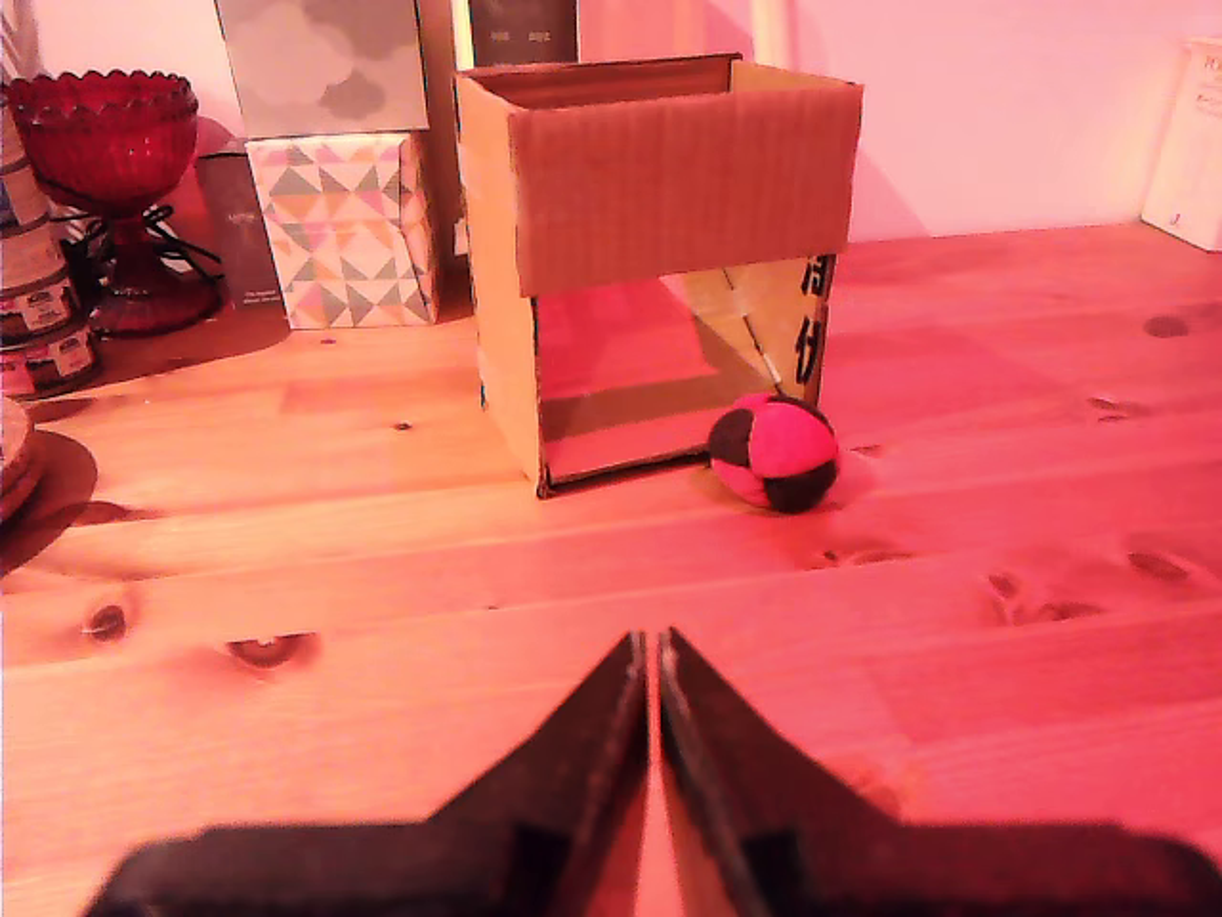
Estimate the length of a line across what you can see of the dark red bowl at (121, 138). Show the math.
Real size ≈ 16.0 cm
Edge pixels: (99, 74), (128, 334)
Apparent size = √((128 − 99)² + (334 − 74)²) = 262 px
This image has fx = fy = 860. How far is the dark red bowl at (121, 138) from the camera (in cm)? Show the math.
Depth = focal length × real size / apparent size = 860 × 16.0 / 262 = 52.5 cm
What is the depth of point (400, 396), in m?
0.503
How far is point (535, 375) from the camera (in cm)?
37.9
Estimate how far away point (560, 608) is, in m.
0.346
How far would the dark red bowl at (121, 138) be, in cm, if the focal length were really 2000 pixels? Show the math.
Depth = focal length × real size / apparent size = 2000 × 16.0 / 262 = 122.1 cm
